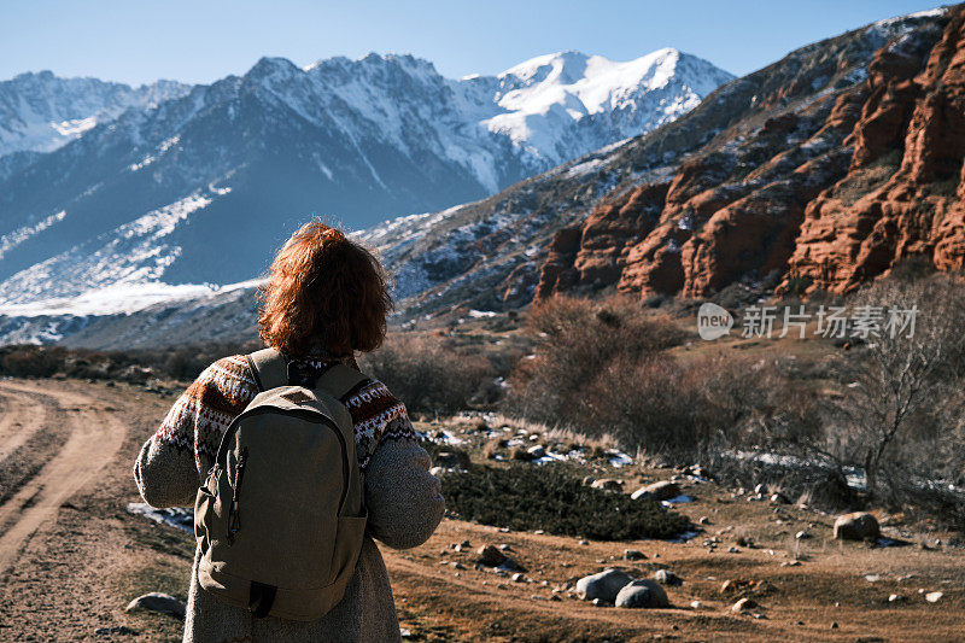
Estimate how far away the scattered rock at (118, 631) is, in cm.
462.5
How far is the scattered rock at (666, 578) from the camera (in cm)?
702.7
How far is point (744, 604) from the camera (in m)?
6.139
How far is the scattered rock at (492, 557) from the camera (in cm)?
771.9
